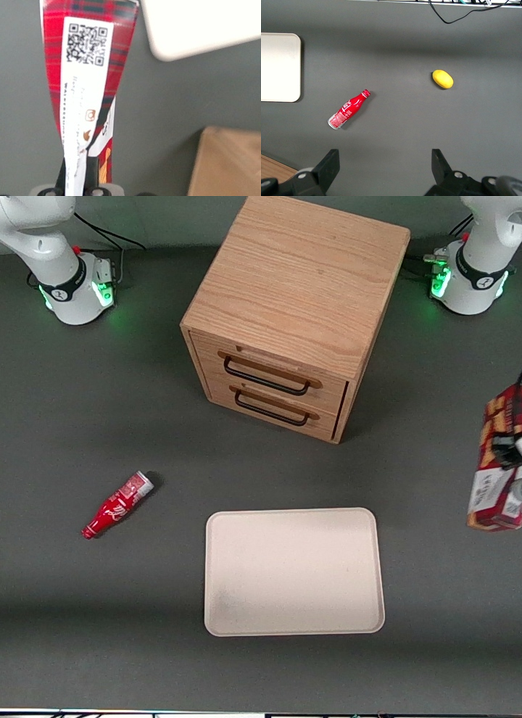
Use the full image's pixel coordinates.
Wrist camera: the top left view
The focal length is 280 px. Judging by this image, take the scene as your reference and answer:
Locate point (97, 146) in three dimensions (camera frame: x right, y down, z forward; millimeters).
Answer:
(-19, 27, 158)

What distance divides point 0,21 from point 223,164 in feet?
1.501

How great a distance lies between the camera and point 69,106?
0.369ft

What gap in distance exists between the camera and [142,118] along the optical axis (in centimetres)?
56.0

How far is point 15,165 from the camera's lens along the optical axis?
548mm

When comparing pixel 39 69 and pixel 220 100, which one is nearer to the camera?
pixel 39 69

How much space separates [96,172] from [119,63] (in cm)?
6.0

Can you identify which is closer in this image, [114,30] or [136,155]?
[114,30]

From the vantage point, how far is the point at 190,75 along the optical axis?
54.9 centimetres

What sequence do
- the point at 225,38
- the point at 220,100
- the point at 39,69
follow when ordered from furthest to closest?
the point at 220,100 → the point at 225,38 → the point at 39,69

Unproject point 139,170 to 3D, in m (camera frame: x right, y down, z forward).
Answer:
(0.016, 0.148, 0.592)

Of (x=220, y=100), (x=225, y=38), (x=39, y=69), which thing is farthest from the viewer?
(x=220, y=100)

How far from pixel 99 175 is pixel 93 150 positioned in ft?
0.045

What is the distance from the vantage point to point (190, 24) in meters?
0.518

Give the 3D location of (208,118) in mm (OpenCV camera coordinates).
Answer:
(153, 40, 580)

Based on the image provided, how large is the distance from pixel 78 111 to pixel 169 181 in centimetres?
53.3

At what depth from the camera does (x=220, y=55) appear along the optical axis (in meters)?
0.547

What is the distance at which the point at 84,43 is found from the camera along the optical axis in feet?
0.358

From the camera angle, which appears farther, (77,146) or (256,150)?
(256,150)

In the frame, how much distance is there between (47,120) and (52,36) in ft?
1.461

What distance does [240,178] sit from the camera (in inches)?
17.60

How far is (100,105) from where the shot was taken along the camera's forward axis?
11.5cm

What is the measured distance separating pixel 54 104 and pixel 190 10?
44.9 cm
